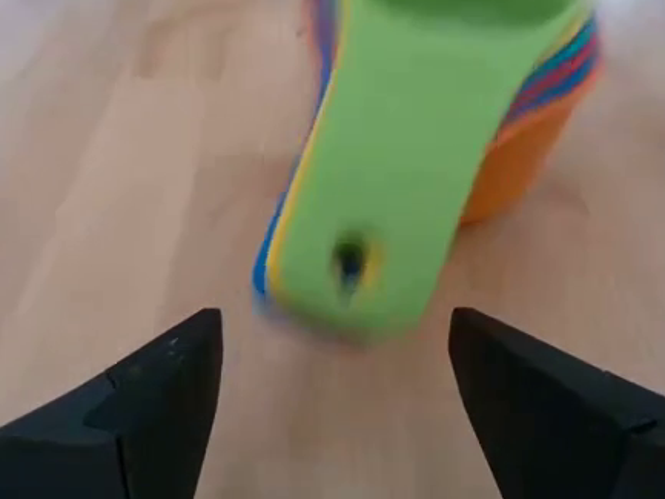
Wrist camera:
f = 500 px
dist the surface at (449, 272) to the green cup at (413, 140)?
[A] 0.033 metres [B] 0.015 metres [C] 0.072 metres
[C]
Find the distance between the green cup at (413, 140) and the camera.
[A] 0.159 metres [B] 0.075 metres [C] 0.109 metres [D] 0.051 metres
[C]
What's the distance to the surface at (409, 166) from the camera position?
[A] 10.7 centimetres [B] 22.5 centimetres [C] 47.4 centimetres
[A]
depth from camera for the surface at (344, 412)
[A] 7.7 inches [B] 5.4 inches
[B]
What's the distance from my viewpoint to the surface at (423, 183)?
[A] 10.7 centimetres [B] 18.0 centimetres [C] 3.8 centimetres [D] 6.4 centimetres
[A]
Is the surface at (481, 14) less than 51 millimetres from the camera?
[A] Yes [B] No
[B]
